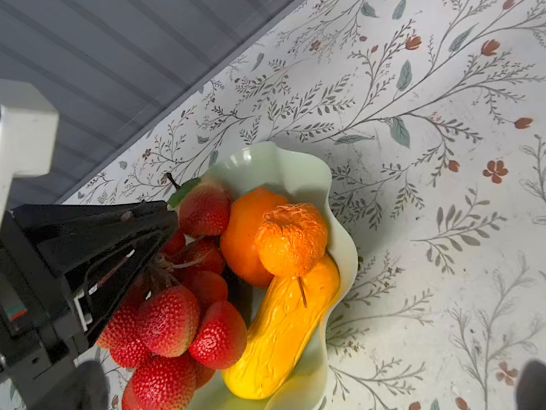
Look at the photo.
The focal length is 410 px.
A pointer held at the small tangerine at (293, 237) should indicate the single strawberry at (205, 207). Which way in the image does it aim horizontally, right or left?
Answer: left
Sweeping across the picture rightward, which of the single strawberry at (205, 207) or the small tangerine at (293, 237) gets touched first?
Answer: the single strawberry
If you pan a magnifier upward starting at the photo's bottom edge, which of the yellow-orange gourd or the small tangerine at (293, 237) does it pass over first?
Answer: the yellow-orange gourd
